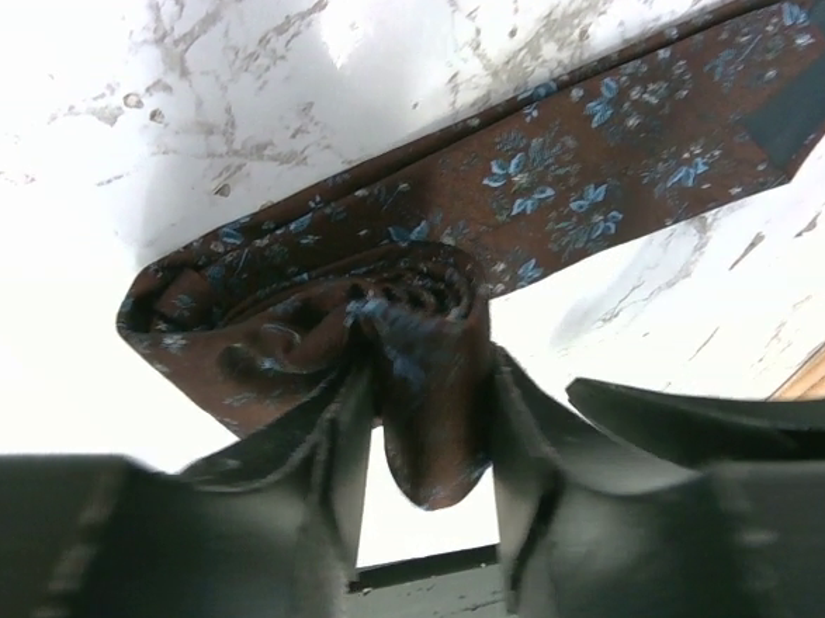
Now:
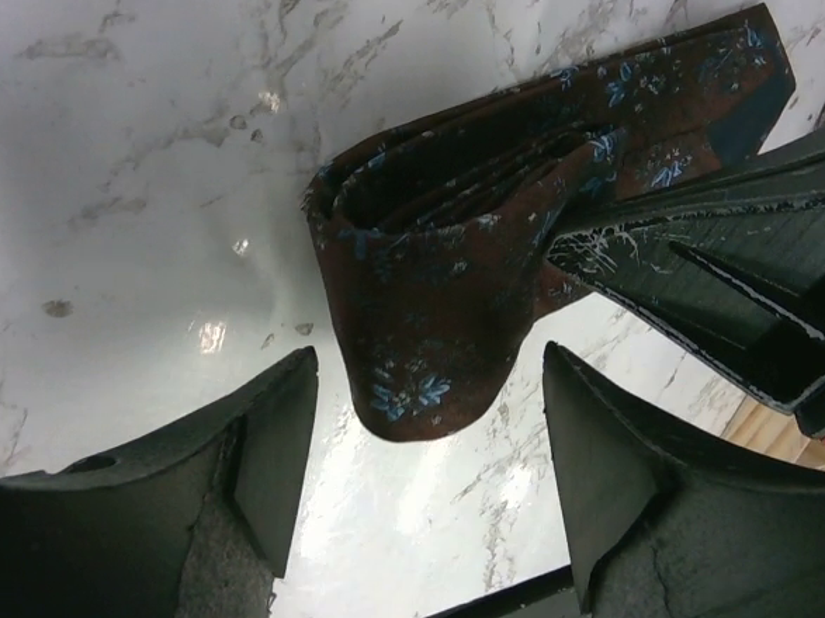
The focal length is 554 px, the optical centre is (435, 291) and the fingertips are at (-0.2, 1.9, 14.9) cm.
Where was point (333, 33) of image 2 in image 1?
[243, 6]
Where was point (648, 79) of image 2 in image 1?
[642, 89]
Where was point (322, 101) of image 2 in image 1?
[234, 81]
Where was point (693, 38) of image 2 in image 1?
[705, 30]
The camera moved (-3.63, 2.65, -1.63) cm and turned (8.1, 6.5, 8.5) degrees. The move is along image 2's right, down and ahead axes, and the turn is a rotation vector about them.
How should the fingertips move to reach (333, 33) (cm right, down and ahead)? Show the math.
In image 1: (243, 6)
Lens distortion: small
With the camera's turn undone = (243, 6) rotated by (-8.1, -6.5, -8.5) degrees = (148, 122)
Parallax in x = 148 - 333 = -185 px
Pixels from centre = 148 - 435 = -287 px
Depth = (focal length * move right - pixels from centre * move ahead) / parallax = (554 * (-3.63) - (-287) * (-1.63)) / (-185) = (-2011.02 - 467.81) / (-185) = -2478.83 / (-185) = 13.4 cm
Right of the camera = (x - centre x) * depth / focal length = (333 - 435) * 13.4 / 554 = -2.5 cm
Down from the camera = (y - centre y) * depth / focal length = (33 - 291) * 13.4 / 554 = -6.2 cm
Offset = (right, down, depth) - fingertips = (-2.5, -6.2, 13.4) - (-0.2, 1.9, 14.9) = (-2.3, -8.1, -1.5) cm
Would closing now pinch that exact spot? no
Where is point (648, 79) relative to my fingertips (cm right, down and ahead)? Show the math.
In image 1: (642, 89)
Lens distortion: small
With the camera's turn undone = (642, 89) rotated by (-8.1, -6.5, -8.5) degrees = (542, 157)
Parallax in x = 542 - 648 = -106 px
Pixels from centre = 542 - 435 = 107 px
Depth = (focal length * move right - pixels from centre * move ahead) / parallax = (554 * (-3.63) - 107 * (-1.63)) / (-106) = (-2011.02 - (-174.41)) / (-106) = -1836.61 / (-106) = 17.3 cm
Right of the camera: about 6.8 cm
Down from the camera: about -6.8 cm
Offset = (right, down, depth) - fingertips = (6.8, -6.8, 17.3) - (-0.2, 1.9, 14.9) = (7.0, -8.7, 2.4) cm
Would closing now pinch that exact spot? no
